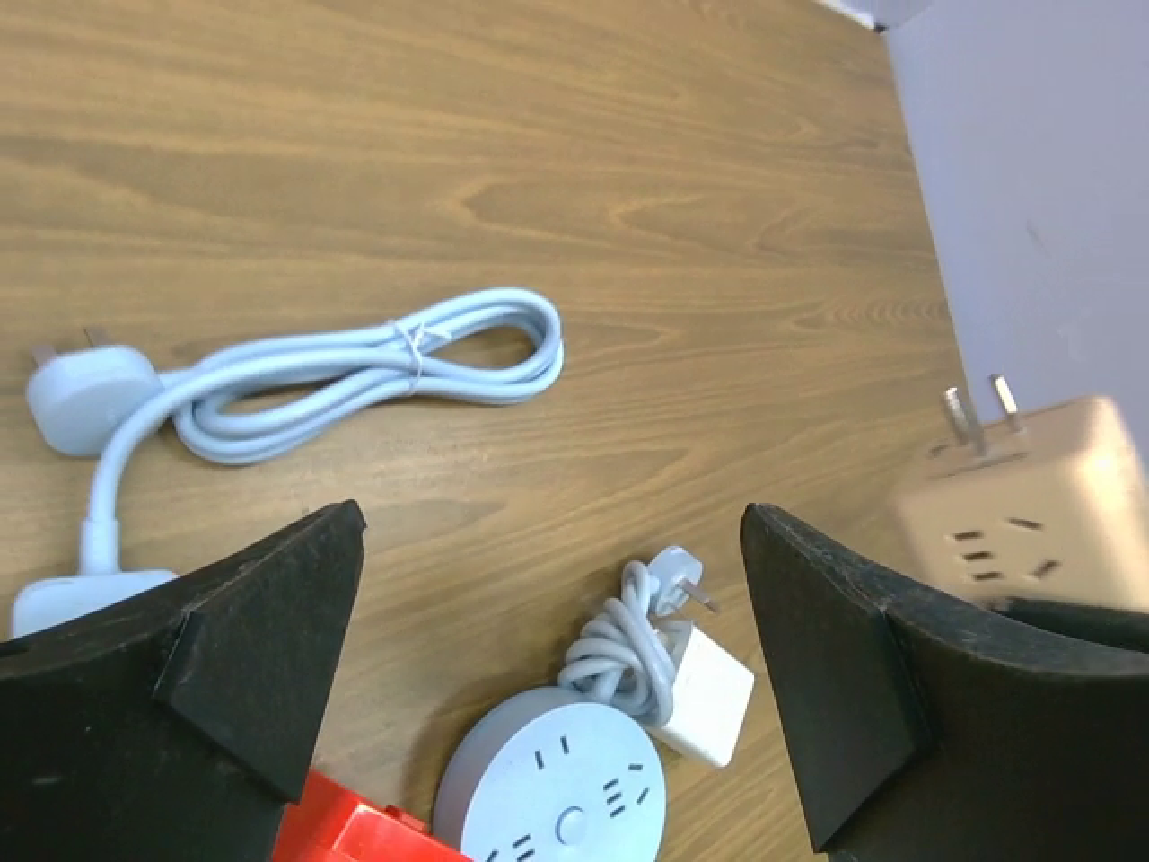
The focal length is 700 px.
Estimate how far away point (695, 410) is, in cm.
43.3
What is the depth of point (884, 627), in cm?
8.4
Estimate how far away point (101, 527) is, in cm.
21.8
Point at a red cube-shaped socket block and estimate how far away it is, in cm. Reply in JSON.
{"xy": [333, 825], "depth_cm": 21.1}
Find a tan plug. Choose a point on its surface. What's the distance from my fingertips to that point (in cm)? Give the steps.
Where the fingertips would meet: at (552, 517), depth ≈ 14.9 cm
Tan plug: at (1031, 507), depth ≈ 17.6 cm
Ahead = object depth - fingertip depth = 17.6 - 14.9 = 2.7 cm
Right of the fingertips ≈ 12.0 cm
Down from the fingertips ≈ 0.1 cm
Total distance = sqrt(ahead^2 + right^2 + down^2) = sqrt(2.7^2 + 12.0^2 + 0.1^2) = 12.3 cm
